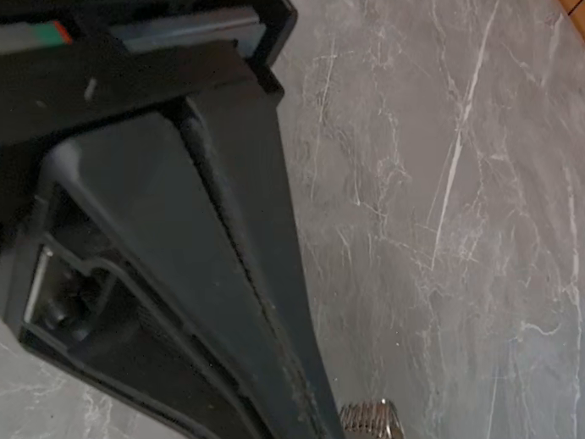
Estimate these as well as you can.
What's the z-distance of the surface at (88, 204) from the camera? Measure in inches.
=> About 3.5 in from the camera.
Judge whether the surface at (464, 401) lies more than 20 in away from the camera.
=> no
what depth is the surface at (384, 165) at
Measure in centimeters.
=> 43.8 cm or so.
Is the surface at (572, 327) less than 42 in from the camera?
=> yes
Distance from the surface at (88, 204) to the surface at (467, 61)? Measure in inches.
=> Around 19.6 in.
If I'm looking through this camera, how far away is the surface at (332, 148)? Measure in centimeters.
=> Close to 42.7 cm.
